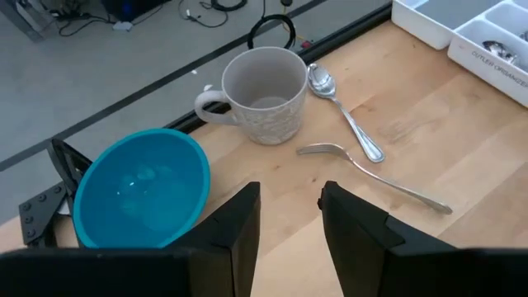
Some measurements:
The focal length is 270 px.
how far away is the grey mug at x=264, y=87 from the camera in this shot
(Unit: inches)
Depth: 15 in.
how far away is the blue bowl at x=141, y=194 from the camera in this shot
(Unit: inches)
Depth: 13 in.
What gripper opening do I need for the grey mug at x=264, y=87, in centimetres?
Around 11 cm, I'd say.
